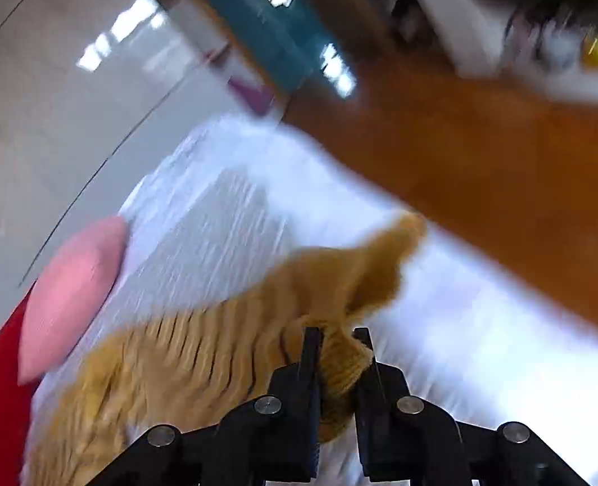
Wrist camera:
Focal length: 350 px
distance from camera to the bed located at [478, 365] - 145 millimetres
camera-nearest of the spot at pixel [548, 98] and the spot at pixel [307, 106] - The spot at pixel [548, 98]
depth gap the spot at pixel [347, 369] vs the spot at pixel [478, 442] - 34 millimetres
the spot at pixel [530, 33] camera range - 945 millimetres
closer to viewer the spot at pixel [549, 133] vs the spot at pixel [435, 384] - The spot at pixel [435, 384]
the spot at pixel [307, 106] distance from the bed located at [478, 365] - 2607 millimetres
3D dist the spot at pixel [435, 384] to the spot at pixel [530, 33] - 1461 millimetres
